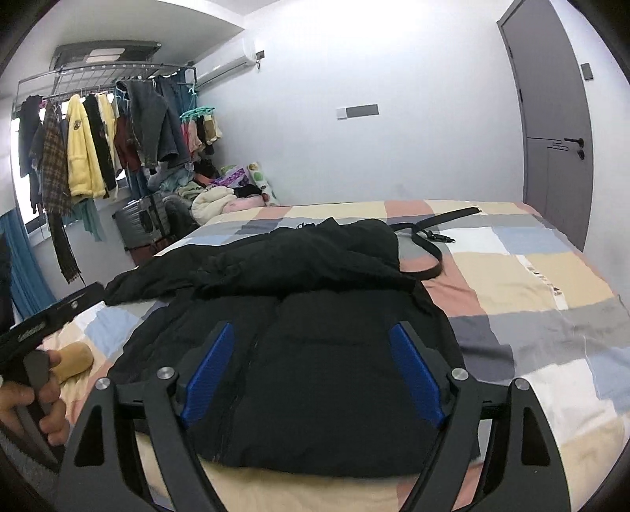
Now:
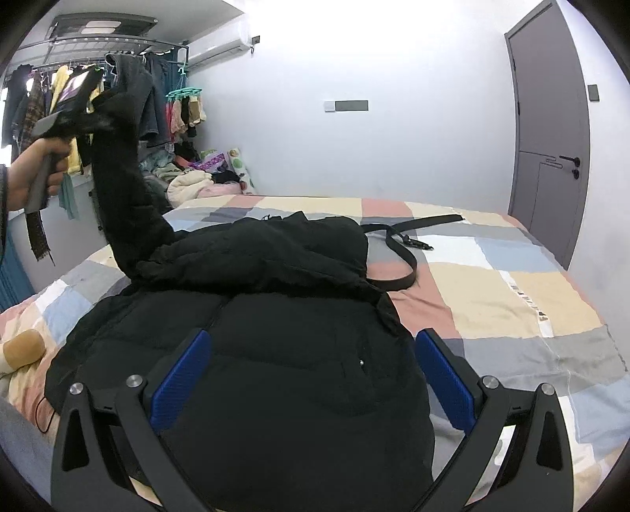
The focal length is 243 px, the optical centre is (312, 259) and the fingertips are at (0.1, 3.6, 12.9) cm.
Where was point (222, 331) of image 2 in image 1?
[279, 326]
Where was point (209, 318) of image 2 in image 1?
[266, 316]
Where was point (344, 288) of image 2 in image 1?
[383, 281]
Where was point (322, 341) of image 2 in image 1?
[370, 325]
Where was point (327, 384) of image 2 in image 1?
[379, 358]
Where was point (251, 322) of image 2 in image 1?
[307, 315]
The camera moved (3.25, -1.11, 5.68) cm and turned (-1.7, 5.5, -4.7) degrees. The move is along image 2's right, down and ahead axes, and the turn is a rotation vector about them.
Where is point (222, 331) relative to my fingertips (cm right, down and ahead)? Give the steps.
Match in image 1: (279, 326)
Lens distortion: too large to triangulate
Depth by eye ≈ 29.0 cm
Right of the camera ≈ -11.6 cm
Down from the camera ≈ 9.4 cm
From the fingertips = (right, down, depth) − fingertips = (-11.6, 9.4, 29.0) − (0.1, 3.6, 12.9) = (-11.7, 5.8, 16.1) cm
Between the fingers? no
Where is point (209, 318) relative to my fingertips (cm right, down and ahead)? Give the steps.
Match in image 1: (266, 316)
Lens distortion: too large to triangulate
Depth by eye ≈ 32.2 cm
Right of the camera ≈ -14.9 cm
Down from the camera ≈ 8.6 cm
From the fingertips = (right, down, depth) − fingertips = (-14.9, 8.6, 32.2) − (0.1, 3.6, 12.9) = (-15.0, 5.0, 19.3) cm
Between the fingers? no
